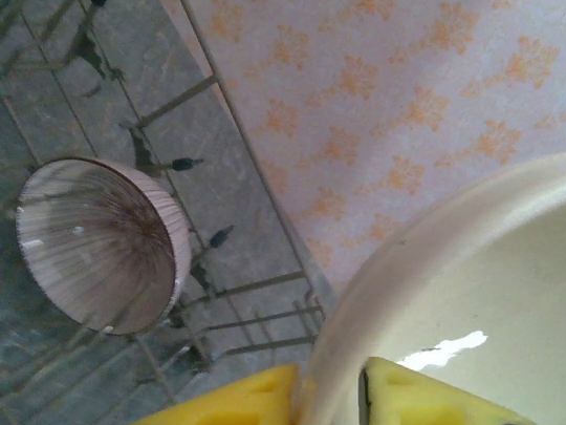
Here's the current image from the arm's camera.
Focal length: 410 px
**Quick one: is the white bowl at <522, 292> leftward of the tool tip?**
no

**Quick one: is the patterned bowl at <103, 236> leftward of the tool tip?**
yes

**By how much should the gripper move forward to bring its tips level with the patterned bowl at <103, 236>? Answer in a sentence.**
Counting only the direction the gripper points, the patterned bowl at <103, 236> is ahead of the jaw tips by 18.0 centimetres.

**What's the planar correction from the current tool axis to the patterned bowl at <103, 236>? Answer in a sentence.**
Aligning the claw with the patterned bowl at <103, 236> in the gripper's own frame takes 16.0 centimetres left and 5.6 centimetres down.

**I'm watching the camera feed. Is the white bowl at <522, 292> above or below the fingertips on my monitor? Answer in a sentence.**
The white bowl at <522, 292> appears above the fingertips in the image.

